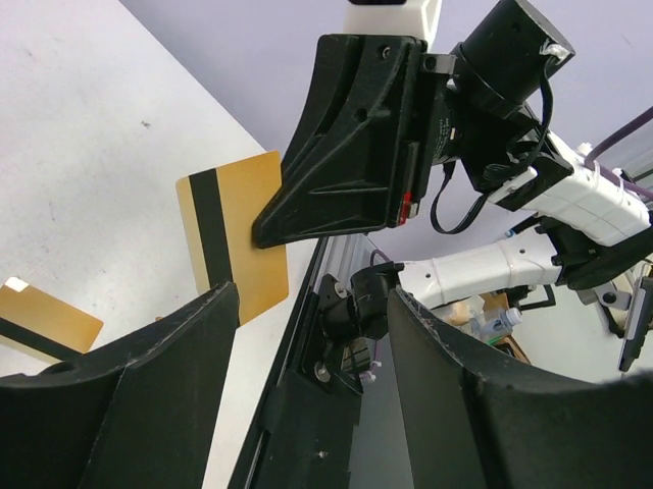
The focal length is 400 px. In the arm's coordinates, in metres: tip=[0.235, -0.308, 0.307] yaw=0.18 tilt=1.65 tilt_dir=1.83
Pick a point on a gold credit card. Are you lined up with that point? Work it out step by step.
Gold credit card: pixel (222, 199)
Where the gripper would land if it went straight down: (44, 465)
Error right in the image ≈ -0.036 m (as if seen from straight overhead; perspective puts the point's pixel right of the landing spot)
Error up in the image ≈ 0.042 m
Image right, in the arm's axes = (cos(yaw), sin(yaw)) = (cos(0.18), sin(0.18)) = (0.984, 0.179)
Image up, in the arm's axes = (-sin(yaw), cos(yaw)) = (-0.179, 0.984)
Move = error right · image right + error up · image up = -0.036 · (0.984, 0.179) + 0.042 · (-0.179, 0.984) = (-0.043, 0.035) m
Target = tip + move = (0.235, -0.308) + (-0.043, 0.035) = (0.192, -0.273) m
Length of the move = √((-0.043)² + 0.035²) = 0.055 m
Lined up (within 0.02 m)? 0.055 ≥ 0.02, so no
